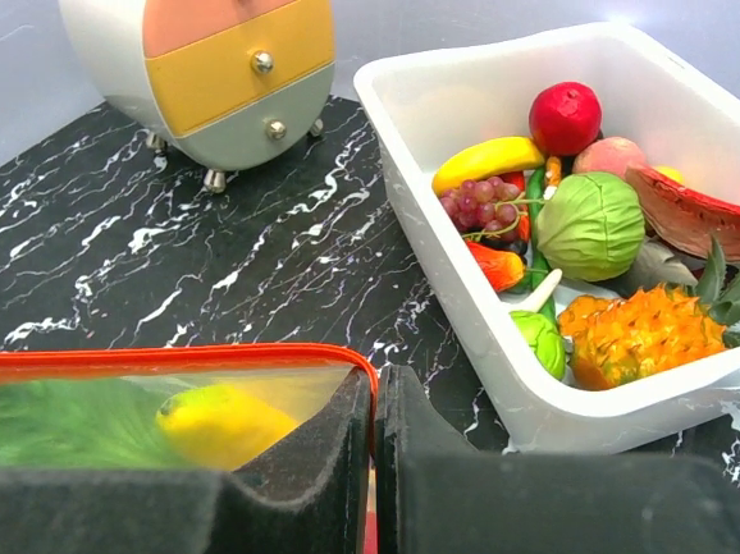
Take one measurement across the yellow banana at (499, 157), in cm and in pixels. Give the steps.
Real size ≈ 11.6 cm
Endpoints: (434, 176), (535, 147)
Apparent size = √((535 − 434)² + (176 − 147)²) = 105 px
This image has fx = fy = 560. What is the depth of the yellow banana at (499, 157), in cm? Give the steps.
Distance = focal length × real size ÷ apparent size = 560 × 11.6 ÷ 105 = 61.9 cm
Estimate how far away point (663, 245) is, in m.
0.523
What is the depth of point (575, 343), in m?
0.431
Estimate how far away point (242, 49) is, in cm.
55.1
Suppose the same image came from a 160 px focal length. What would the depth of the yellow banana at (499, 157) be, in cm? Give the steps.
Distance = focal length × real size ÷ apparent size = 160 × 11.6 ÷ 105 = 17.7 cm
